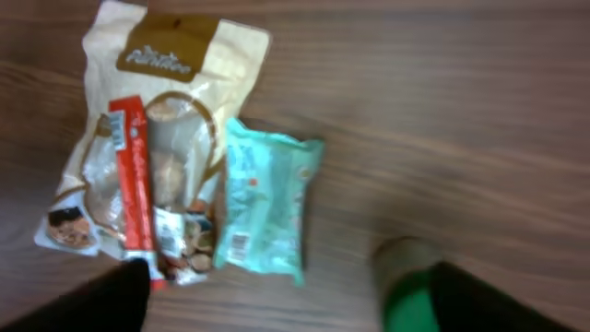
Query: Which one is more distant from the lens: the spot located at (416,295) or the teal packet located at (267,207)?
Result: teal packet
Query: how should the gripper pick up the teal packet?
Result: pinch it gently near the middle so the soft wrapper doesn't tear or get crushed.
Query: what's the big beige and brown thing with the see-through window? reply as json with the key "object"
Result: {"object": "food pouch"}
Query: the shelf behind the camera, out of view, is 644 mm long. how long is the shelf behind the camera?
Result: the shelf is 644 mm long.
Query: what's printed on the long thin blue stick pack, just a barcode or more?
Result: it's red, not blue, with a barcode near one end
